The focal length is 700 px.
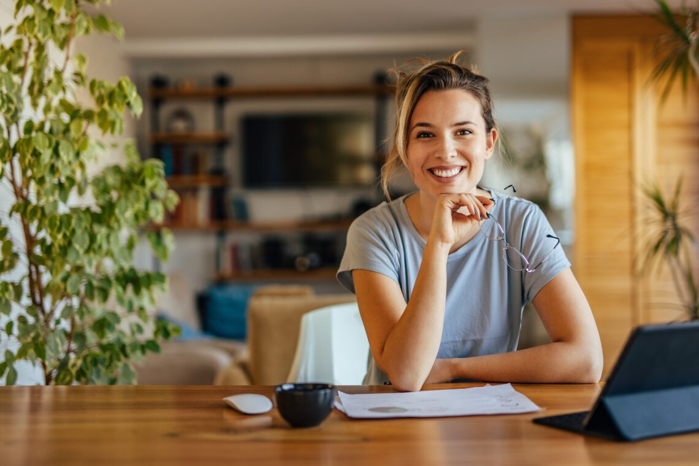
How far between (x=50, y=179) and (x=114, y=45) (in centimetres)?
427

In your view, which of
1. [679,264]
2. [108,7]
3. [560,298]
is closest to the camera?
[560,298]

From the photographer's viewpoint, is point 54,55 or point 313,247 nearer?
point 54,55

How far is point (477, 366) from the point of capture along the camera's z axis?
1.34 metres

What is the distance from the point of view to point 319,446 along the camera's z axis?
2.88 feet

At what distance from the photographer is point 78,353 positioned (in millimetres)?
2064

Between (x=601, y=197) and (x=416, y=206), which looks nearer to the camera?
(x=416, y=206)

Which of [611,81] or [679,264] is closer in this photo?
[679,264]

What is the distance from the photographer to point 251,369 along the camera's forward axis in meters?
2.74

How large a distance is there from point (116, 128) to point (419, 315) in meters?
1.19

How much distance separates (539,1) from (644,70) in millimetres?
961

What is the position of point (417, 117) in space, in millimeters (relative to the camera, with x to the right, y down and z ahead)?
(154, -260, 1583)

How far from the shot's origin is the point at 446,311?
1558mm

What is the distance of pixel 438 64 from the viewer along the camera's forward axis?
63.9 inches

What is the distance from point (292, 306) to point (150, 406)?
60.0 inches

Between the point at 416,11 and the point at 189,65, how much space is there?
2.28m

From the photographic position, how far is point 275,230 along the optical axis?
246 inches

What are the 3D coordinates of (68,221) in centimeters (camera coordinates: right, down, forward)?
(-77, -3, 192)

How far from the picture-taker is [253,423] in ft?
3.26

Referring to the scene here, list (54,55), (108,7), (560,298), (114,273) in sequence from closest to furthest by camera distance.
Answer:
(560,298) → (114,273) → (54,55) → (108,7)

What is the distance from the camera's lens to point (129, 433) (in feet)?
3.12

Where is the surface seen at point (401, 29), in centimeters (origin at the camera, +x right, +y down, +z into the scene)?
(42, -164, 568)

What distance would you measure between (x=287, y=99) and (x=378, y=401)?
5.51 metres
